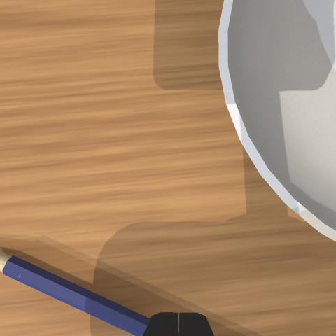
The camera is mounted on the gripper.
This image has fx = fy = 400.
How far would my fingertips travel in a straight line to get to the bowl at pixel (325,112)?
The bowl is 101 mm away.
Robot, is the pencil under 20 mm from your finger tips? (yes/no)
no
